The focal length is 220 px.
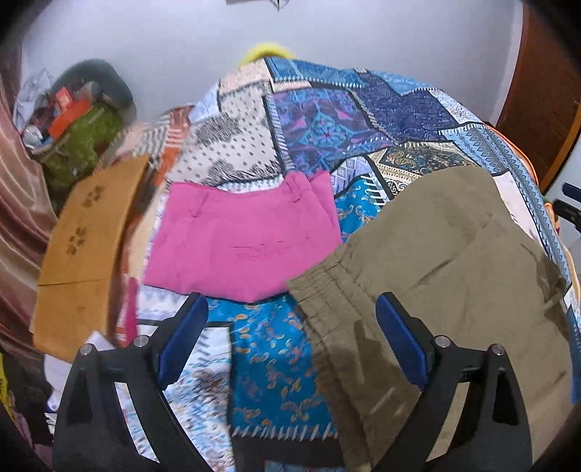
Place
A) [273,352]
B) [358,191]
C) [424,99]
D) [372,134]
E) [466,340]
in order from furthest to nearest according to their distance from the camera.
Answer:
[424,99] > [372,134] > [358,191] > [273,352] > [466,340]

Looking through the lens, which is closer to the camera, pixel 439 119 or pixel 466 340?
pixel 466 340

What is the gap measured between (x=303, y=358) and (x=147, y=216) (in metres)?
0.328

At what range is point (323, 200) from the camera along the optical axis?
27.4 centimetres

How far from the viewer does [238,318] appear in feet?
0.808

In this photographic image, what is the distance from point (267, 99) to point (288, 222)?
0.314m

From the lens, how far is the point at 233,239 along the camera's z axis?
0.280 m

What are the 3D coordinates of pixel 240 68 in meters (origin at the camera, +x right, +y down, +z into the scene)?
(-0.144, -0.460, 0.484)

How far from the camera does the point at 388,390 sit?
112mm

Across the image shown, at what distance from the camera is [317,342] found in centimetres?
16.7

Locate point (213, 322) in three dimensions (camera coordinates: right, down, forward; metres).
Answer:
(-0.093, 0.104, 0.237)

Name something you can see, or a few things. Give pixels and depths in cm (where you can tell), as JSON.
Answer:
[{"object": "patchwork bedspread", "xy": [344, 117], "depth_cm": 40.2}, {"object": "cardboard box", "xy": [86, 232]}]

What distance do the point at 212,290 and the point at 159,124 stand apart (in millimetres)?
700

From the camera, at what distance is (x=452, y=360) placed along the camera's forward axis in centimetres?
5.2

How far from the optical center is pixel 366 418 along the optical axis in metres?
0.106

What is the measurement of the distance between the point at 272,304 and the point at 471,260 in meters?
0.212

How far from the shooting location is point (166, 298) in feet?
0.757

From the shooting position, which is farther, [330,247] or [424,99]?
[424,99]
